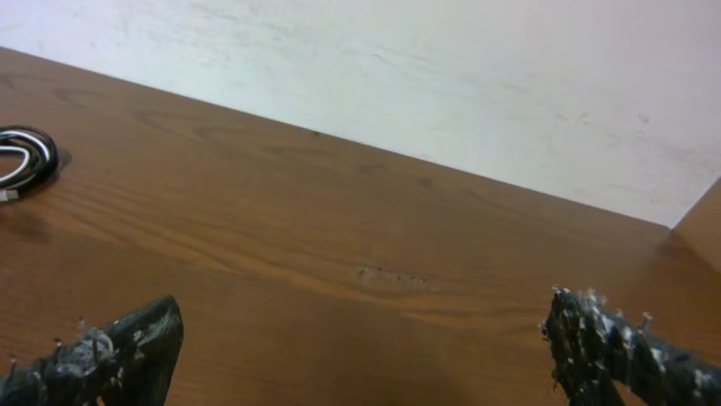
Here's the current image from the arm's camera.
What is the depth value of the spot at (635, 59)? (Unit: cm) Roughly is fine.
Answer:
about 50 cm
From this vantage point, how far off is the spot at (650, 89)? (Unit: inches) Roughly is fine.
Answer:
about 20 in
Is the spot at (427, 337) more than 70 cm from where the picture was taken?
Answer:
no
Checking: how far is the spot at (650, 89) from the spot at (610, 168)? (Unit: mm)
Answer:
about 126 mm
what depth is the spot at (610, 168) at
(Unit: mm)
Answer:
about 582 mm
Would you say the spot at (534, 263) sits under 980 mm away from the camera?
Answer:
yes
